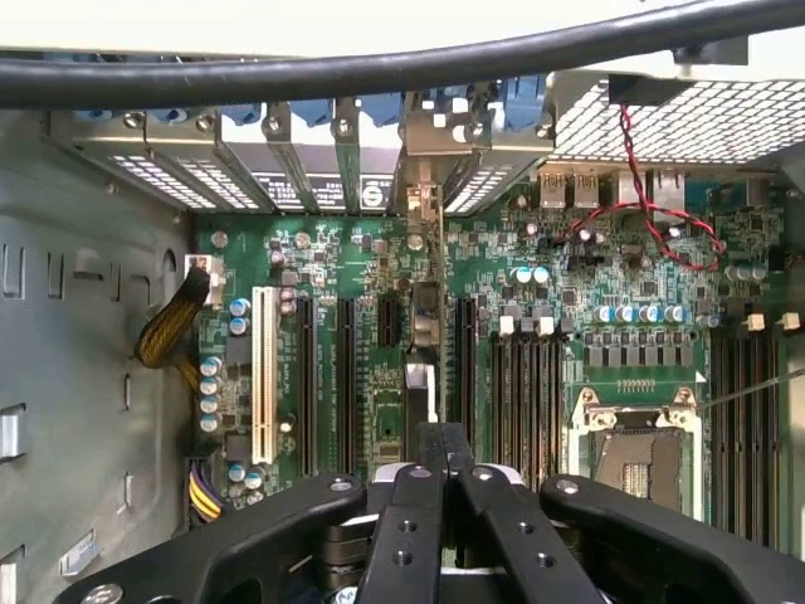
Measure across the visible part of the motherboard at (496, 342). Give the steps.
Actual span ≈ 31.6 cm
Opposite edges: (199, 325), (782, 360)
Apparent span = √((782 - 199)² + (360 - 325)²) = 584 px
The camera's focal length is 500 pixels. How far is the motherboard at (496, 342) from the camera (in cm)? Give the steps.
Distance = focal length × actual span / apparent span = 500 × 31.6 / 584 = 27.1 cm
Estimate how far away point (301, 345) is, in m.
0.247
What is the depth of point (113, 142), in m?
0.143
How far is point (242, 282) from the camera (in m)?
0.252
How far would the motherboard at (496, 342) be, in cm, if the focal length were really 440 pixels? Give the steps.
Distance = focal length × actual span / apparent span = 440 × 31.6 / 584 = 23.8 cm
